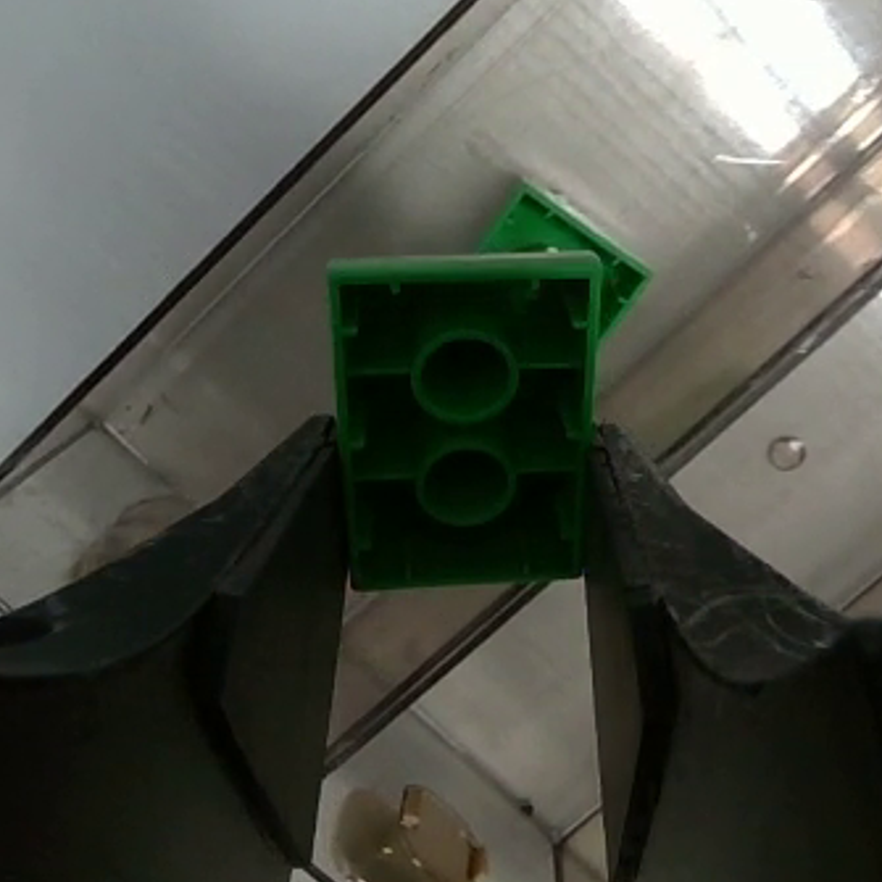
The separation between the fingertips and the small green plastic brick near (464, 354) measures 2.0 centimeters.
